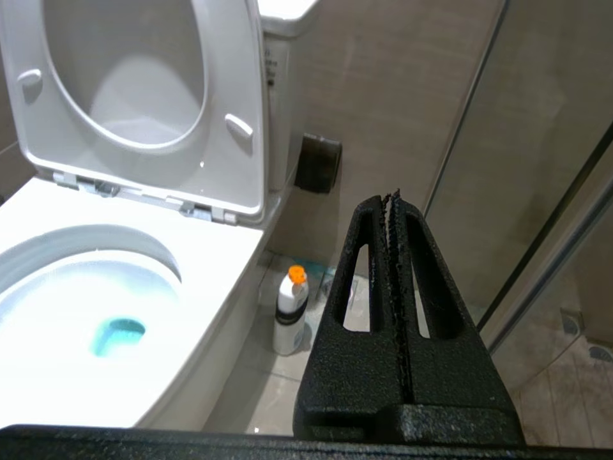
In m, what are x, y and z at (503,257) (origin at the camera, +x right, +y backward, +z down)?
(0.493, -0.982, 0.066)

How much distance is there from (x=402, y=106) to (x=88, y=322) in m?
0.712

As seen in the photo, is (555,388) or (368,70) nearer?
(368,70)

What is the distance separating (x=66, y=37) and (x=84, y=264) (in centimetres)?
35.0

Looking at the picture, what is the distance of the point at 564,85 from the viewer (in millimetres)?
698

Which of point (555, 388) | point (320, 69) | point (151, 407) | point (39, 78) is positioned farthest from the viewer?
point (555, 388)

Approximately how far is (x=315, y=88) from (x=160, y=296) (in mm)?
508

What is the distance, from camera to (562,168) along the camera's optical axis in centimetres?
79.5

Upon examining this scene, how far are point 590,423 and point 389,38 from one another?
0.972m

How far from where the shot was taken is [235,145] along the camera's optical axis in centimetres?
61.4

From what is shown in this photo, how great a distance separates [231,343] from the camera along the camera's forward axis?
886mm

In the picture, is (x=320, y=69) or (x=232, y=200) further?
(x=320, y=69)

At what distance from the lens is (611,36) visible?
62.9 cm

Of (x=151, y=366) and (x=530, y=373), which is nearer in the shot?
(x=151, y=366)

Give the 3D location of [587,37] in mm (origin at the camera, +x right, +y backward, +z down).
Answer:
(474, -641, -326)

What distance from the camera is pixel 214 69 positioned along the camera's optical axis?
55.2 centimetres

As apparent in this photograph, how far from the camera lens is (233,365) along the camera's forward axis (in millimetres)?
971

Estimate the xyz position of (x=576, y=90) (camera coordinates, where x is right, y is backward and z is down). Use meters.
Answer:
(0.492, -0.698, -0.256)

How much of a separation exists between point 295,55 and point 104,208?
1.313ft

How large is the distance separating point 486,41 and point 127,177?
0.661 metres

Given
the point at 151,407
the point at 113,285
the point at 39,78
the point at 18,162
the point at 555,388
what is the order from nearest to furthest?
the point at 151,407 < the point at 39,78 < the point at 113,285 < the point at 555,388 < the point at 18,162

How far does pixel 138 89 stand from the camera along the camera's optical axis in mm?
633

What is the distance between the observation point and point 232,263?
64.9 cm
